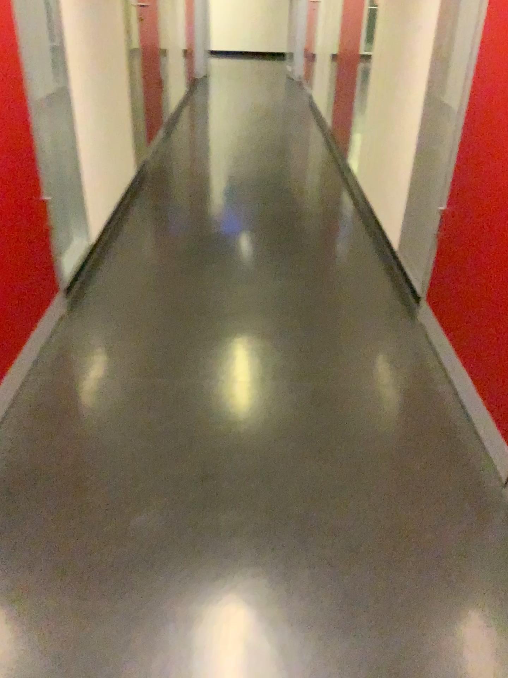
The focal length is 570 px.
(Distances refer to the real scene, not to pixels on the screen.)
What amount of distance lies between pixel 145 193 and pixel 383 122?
5.23ft

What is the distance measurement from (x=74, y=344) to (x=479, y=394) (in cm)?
146

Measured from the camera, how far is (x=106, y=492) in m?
1.54

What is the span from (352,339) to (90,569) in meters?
1.33

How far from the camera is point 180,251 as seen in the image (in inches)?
117

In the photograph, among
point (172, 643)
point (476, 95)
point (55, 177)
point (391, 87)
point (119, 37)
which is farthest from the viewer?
point (119, 37)

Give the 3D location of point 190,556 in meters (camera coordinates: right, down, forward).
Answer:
(-0.15, 0.54, 1.38)

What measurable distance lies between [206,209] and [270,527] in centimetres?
247

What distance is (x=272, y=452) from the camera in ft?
5.57

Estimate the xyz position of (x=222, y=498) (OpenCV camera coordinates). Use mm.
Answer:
(-83, 451, 1539)

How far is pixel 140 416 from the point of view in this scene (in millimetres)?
1827

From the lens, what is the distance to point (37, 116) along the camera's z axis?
2428 mm

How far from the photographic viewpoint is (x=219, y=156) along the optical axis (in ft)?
15.1

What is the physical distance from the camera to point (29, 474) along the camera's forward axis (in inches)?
63.1

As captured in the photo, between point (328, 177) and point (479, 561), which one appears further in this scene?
point (328, 177)

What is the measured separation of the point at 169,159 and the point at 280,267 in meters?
2.11

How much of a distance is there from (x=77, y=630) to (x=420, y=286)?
1.79 meters

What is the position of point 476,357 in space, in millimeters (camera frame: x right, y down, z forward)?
(718, 83, 1820)

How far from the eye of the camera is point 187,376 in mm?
2023

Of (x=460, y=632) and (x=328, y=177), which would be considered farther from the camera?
(x=328, y=177)

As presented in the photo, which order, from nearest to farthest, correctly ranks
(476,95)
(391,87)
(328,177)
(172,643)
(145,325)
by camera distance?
(172,643) → (476,95) → (145,325) → (391,87) → (328,177)

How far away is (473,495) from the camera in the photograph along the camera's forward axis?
1.58 metres
